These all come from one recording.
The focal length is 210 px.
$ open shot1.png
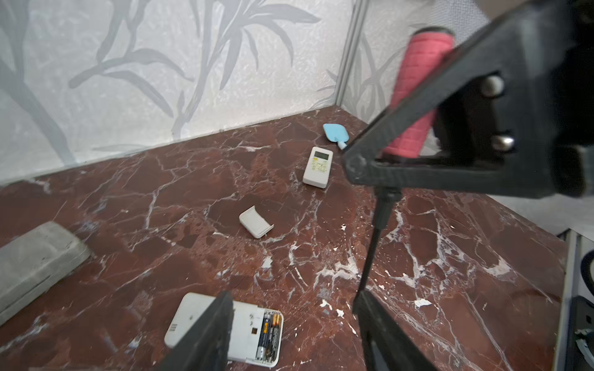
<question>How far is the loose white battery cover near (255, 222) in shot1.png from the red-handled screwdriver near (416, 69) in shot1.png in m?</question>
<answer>0.323 m.</answer>
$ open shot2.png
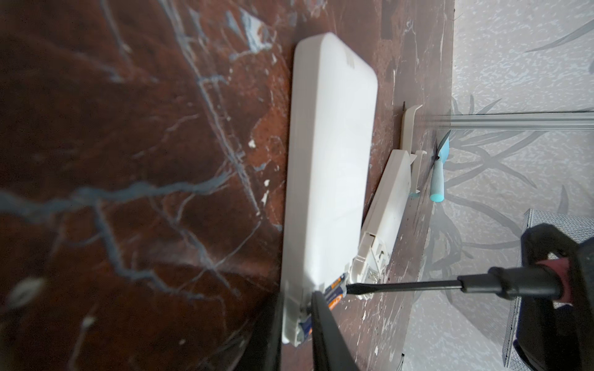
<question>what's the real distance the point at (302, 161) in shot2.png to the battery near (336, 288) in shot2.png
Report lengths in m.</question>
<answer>0.067 m.</answer>
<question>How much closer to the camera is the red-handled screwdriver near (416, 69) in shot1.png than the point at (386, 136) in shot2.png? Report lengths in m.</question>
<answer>0.091 m.</answer>
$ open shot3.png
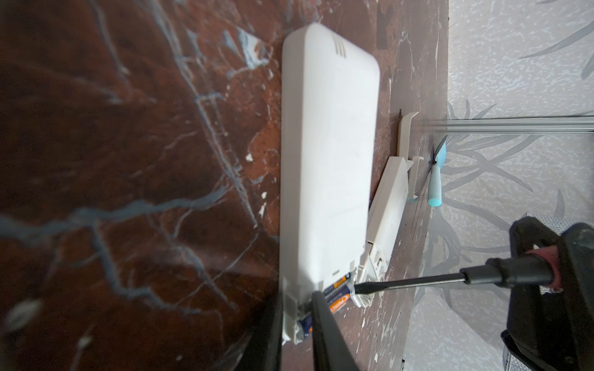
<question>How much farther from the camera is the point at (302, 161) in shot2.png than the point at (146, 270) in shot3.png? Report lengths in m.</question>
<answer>0.029 m.</answer>
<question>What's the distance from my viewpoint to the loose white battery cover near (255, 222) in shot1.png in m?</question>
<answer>0.371 m.</answer>
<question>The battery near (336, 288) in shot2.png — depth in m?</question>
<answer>0.108 m.</answer>
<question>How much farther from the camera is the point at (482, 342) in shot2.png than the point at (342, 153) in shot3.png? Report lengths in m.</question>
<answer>0.469 m.</answer>
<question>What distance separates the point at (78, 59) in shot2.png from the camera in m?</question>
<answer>0.039 m.</answer>
